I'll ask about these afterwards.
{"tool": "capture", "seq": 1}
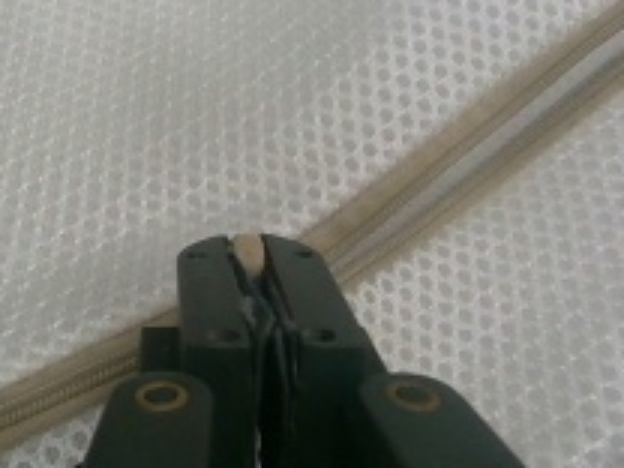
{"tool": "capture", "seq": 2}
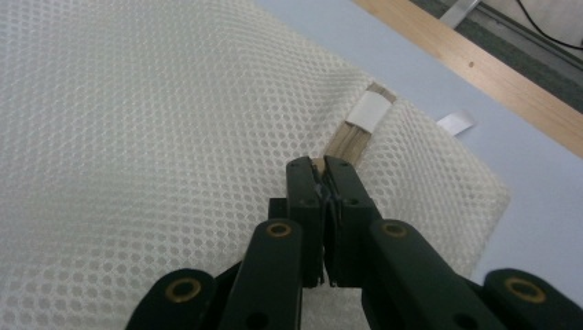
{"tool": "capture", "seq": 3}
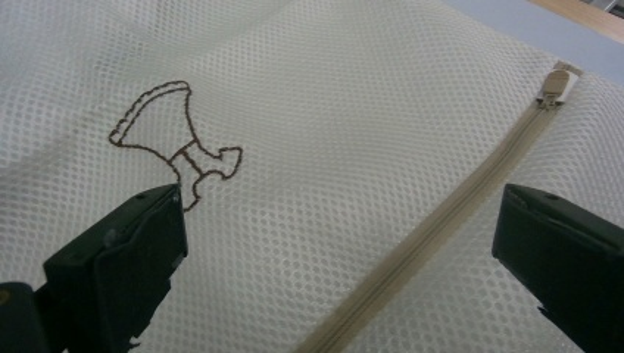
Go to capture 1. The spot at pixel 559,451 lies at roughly 0.109 m from the camera.
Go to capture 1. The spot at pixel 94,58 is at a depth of 0.141 m.
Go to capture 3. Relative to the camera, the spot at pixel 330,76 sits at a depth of 0.192 m.
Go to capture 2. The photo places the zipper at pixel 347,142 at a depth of 0.118 m.
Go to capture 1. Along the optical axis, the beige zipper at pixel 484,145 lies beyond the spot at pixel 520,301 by 0.026 m.
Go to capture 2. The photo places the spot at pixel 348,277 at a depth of 0.077 m.
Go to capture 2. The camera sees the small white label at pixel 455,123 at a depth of 0.154 m.
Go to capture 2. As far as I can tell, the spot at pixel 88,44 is 0.138 m from the camera.
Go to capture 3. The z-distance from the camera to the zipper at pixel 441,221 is 0.146 m.
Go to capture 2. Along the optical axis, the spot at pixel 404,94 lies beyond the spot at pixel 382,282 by 0.094 m.
